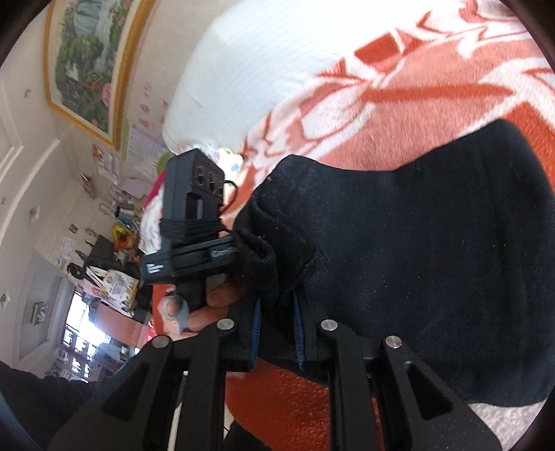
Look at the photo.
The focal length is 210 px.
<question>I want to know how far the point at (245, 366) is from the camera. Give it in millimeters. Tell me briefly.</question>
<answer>Depth: 61 millimeters.</answer>
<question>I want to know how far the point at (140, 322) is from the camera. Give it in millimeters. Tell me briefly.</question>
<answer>Depth: 1937 millimeters.</answer>
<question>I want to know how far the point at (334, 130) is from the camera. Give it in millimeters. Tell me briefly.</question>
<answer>Depth: 383 millimeters.</answer>
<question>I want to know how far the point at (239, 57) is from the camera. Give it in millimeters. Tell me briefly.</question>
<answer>Depth: 447 millimeters.</answer>
